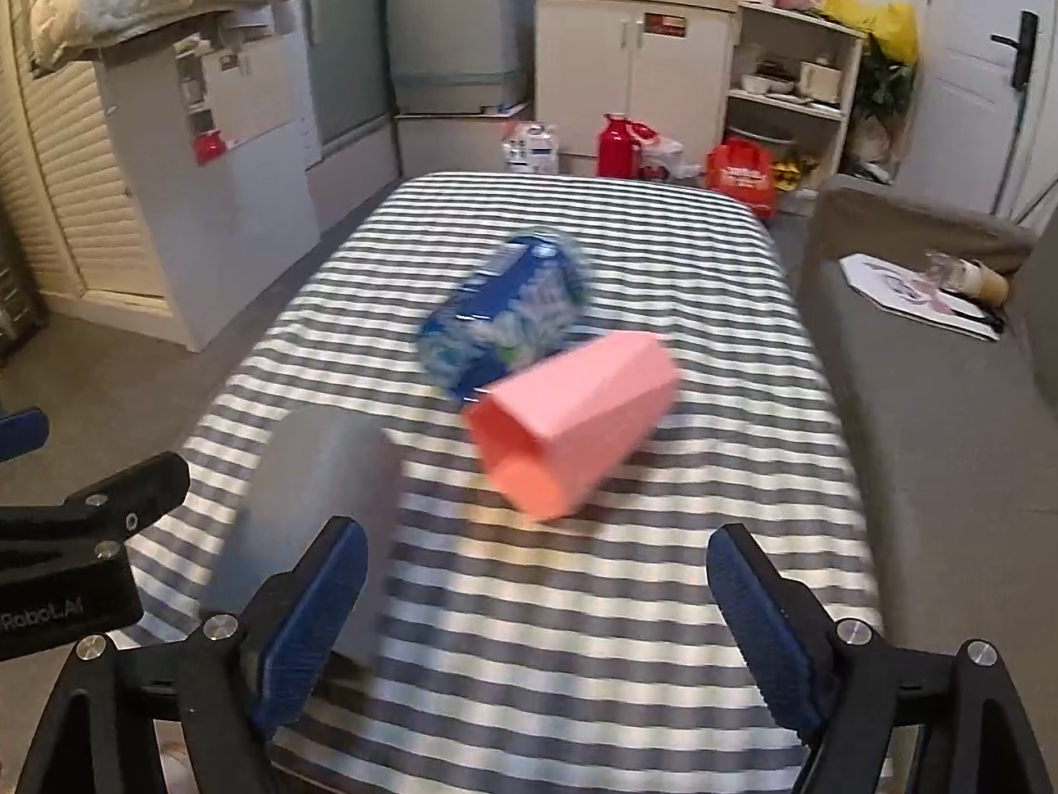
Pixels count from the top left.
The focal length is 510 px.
Before the grasp: does the pink faceted cup fit within a 2 cm grip aperture? Answer: no
How far does the pink faceted cup extend at its longest (cm)? No need to be exact. Answer: 11
Depth estimate for the pink faceted cup, please. [cm] No need to be exact. Answer: 20
